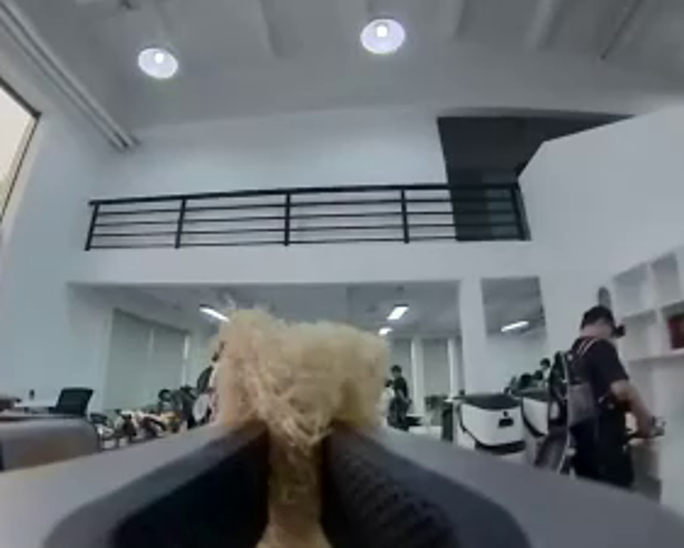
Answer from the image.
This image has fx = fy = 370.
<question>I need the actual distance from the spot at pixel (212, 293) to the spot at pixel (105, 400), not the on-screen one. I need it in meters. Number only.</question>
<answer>2.396</answer>
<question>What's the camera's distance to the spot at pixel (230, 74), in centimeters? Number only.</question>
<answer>493.6</answer>
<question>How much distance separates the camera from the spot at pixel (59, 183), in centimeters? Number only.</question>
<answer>389.1</answer>
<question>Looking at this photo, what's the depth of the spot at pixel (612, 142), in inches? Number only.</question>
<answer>102.2</answer>
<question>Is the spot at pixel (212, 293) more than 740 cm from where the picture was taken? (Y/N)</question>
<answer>N.</answer>
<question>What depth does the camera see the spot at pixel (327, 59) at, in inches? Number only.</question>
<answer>194.5</answer>
